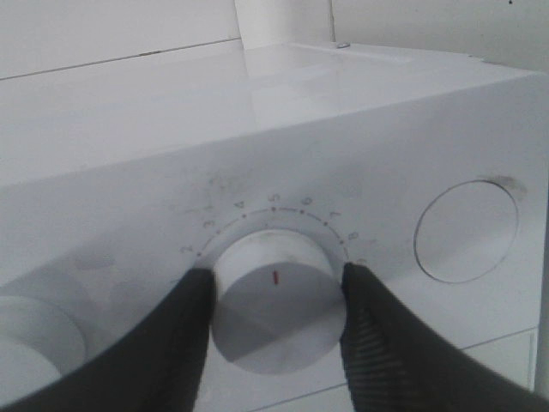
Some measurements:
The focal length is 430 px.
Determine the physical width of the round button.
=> Approximately 36 mm.
